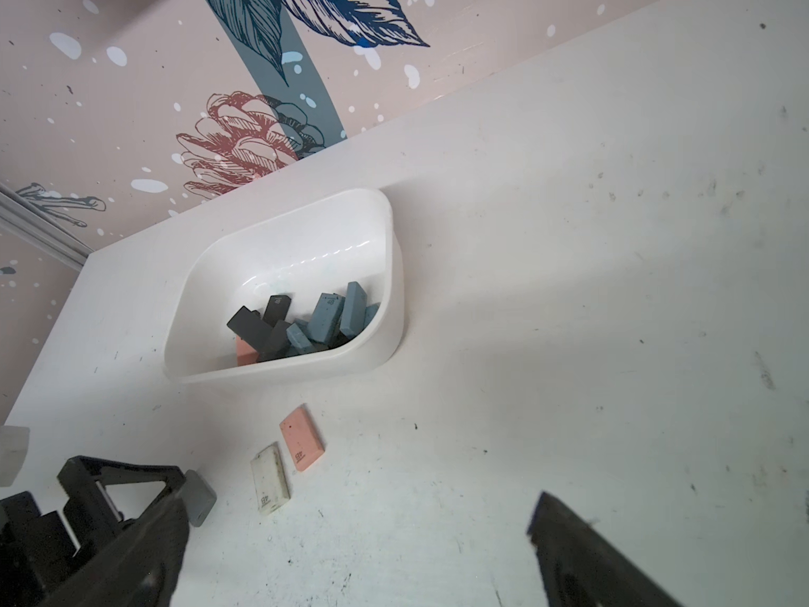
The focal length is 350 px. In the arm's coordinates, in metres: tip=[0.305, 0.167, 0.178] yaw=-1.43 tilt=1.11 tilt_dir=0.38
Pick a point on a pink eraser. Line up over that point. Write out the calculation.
Pink eraser: at (297, 426)
Where the gripper would land: (472, 546)
Error right in the image ~ -0.133 m
Error up in the image ~ 0.085 m
Image right, in the arm's axes = (cos(yaw), sin(yaw)) = (cos(-1.43), sin(-1.43)) = (0.140, -0.990)
Image up, in the arm's axes = (-sin(yaw), cos(yaw)) = (0.990, 0.140)
Move = error right * image right + error up * image up = -0.133 * (0.140, -0.990) + 0.085 * (0.990, 0.140) = (0.066, 0.144) m
New position = tip + move = (0.305, 0.167) + (0.066, 0.144) = (0.371, 0.311) m
Distance to move = sqrt(0.066**2 + 0.144**2) = 0.158 m
Lined up already (within 0.02 m)? 0.158 >= 0.02, so no
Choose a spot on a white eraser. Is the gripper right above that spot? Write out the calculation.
White eraser: at (268, 472)
Where the gripper would land: (472, 546)
Error right in the image ~ -0.158 m
Error up in the image ~ 0.051 m
Image right, in the arm's axes = (cos(yaw), sin(yaw)) = (cos(-1.43), sin(-1.43)) = (0.140, -0.990)
Image up, in the arm's axes = (-sin(yaw), cos(yaw)) = (0.990, 0.140)
Move = error right * image right + error up * image up = -0.158 * (0.140, -0.990) + 0.051 * (0.990, 0.140) = (0.028, 0.164) m
New position = tip + move = (0.305, 0.167) + (0.028, 0.164) = (0.333, 0.331) m
Distance to move = sqrt(0.028**2 + 0.164**2) = 0.166 m
Lined up (within 0.02 m)? 0.166 >= 0.02, so no
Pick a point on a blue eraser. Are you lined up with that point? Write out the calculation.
Blue eraser: at (325, 321)
Where the gripper would land: (472, 546)
Error right in the image ~ -0.096 m
Error up in the image ~ 0.161 m
Image right, in the arm's axes = (cos(yaw), sin(yaw)) = (cos(-1.43), sin(-1.43)) = (0.140, -0.990)
Image up, in the arm's axes = (-sin(yaw), cos(yaw)) = (0.990, 0.140)
Move = error right * image right + error up * image up = -0.096 * (0.140, -0.990) + 0.161 * (0.990, 0.140) = (0.146, 0.118) m
New position = tip + move = (0.305, 0.167) + (0.146, 0.118) = (0.451, 0.285) m
Distance to move = sqrt(0.146**2 + 0.118**2) = 0.188 m
Lined up (within 0.02 m)? 0.188 >= 0.02, so no
